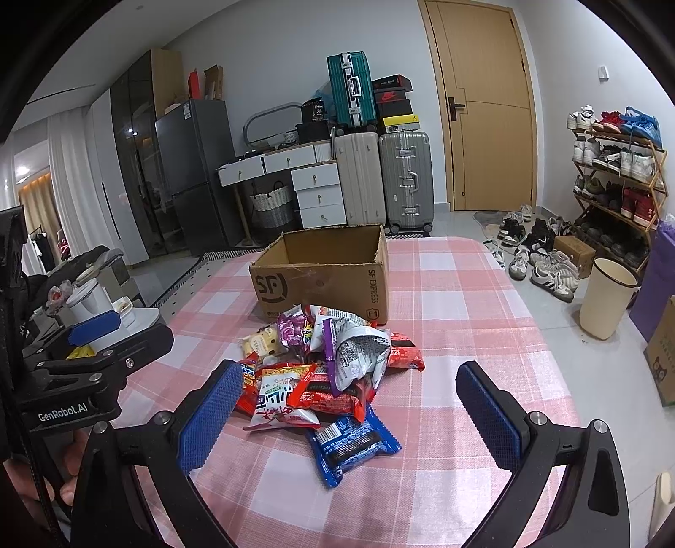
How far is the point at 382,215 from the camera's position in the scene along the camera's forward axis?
2125 millimetres

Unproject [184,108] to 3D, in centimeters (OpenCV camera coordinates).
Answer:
(-159.8, -175.0, 164.4)

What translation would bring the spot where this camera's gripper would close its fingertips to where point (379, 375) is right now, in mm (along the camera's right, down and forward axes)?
(28, 49, 122)

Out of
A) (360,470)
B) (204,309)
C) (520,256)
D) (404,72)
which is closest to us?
(360,470)

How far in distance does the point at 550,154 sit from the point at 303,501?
341.2 centimetres

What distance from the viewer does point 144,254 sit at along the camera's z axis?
2755 mm

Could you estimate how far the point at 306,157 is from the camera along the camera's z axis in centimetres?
192.4

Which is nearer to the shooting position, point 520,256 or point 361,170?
point 520,256

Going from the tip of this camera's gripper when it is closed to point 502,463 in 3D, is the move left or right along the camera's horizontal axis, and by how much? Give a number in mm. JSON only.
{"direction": "right", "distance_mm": 48}

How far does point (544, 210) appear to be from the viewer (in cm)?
227.4

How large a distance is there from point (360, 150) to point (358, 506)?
210.2 cm

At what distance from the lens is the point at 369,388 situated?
0.876 feet

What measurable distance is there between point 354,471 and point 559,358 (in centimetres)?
111.3

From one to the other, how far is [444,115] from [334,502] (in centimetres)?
281.8

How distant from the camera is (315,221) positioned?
2.256 m

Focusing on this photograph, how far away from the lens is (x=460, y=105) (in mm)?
1917

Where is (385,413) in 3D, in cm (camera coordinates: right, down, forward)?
(4.2, 14.6, 28.2)

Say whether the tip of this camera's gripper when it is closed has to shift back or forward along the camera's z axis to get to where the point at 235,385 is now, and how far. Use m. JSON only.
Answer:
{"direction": "back", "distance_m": 0.032}

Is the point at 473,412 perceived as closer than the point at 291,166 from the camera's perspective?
Yes

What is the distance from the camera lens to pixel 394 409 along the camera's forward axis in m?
0.285

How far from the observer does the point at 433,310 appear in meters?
0.433

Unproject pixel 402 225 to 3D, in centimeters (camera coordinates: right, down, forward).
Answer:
(44.7, -55.6, 213.7)

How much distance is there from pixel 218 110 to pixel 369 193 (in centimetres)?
189.4

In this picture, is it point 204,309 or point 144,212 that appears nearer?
point 204,309

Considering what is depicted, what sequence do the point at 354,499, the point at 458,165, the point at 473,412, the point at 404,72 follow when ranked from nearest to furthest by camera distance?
the point at 473,412 → the point at 354,499 → the point at 404,72 → the point at 458,165

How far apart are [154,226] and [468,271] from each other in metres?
3.523

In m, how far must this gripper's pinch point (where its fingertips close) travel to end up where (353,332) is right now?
0.125
